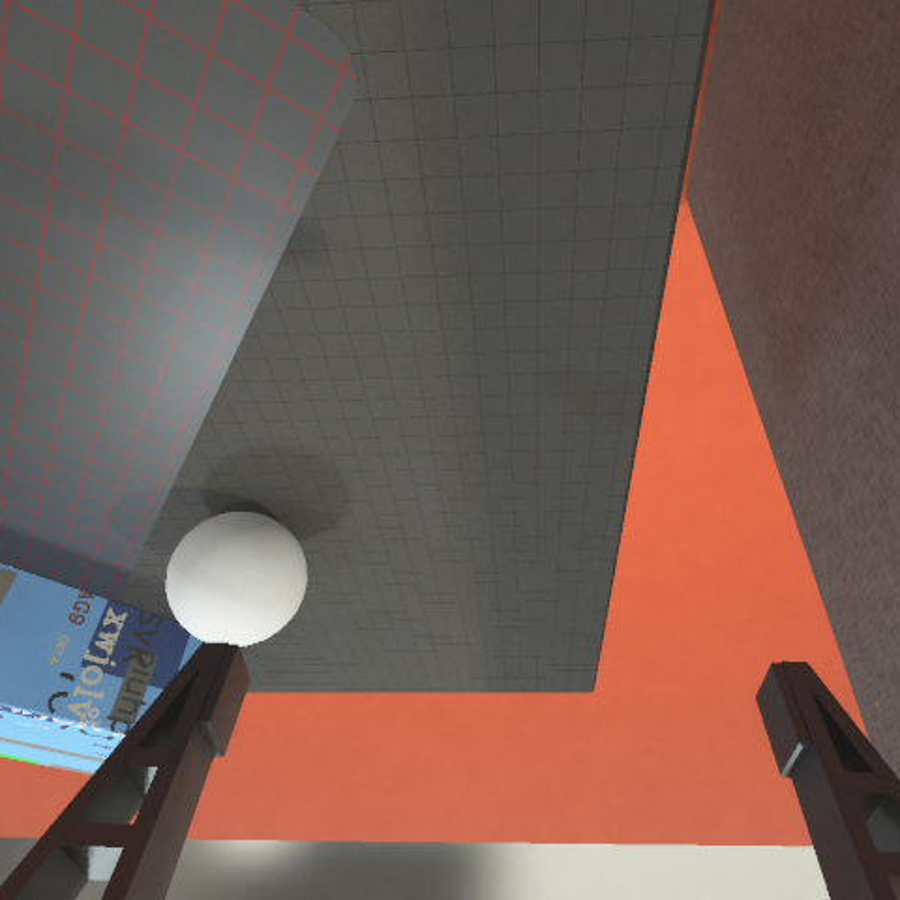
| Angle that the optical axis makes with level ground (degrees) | 40 degrees |
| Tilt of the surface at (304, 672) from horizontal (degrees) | 0 degrees |
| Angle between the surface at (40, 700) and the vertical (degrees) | 0 degrees |
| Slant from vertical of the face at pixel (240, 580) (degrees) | 29 degrees |
